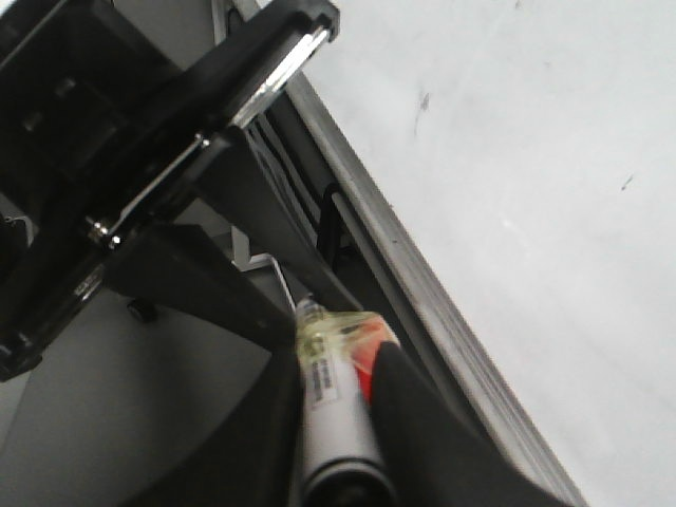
Of point (407, 395) and point (77, 479), which one is farther from the camera?
Answer:
point (77, 479)
In this picture, how far from the camera is point (35, 455)? (Unit: cm)
Answer:
108.0
From the camera, how far is point (80, 60)? (Unit: cm)
Answer:
14.0
Point (335, 473) or point (113, 166), which one's closer?
Answer:
point (335, 473)
distance camera point (321, 307)
(Unit: cm)
Answer:
16.1
what is distance between point (407, 395) and point (335, 473)
(Unit: cm)
Answer:
1.8
Tell me how far it is between point (80, 60) and point (113, 166). (Unit: cm)
Answer:
2.9
Let me check the distance from point (321, 307) to point (77, 479). (Unit: cm)
Answer:
113.6
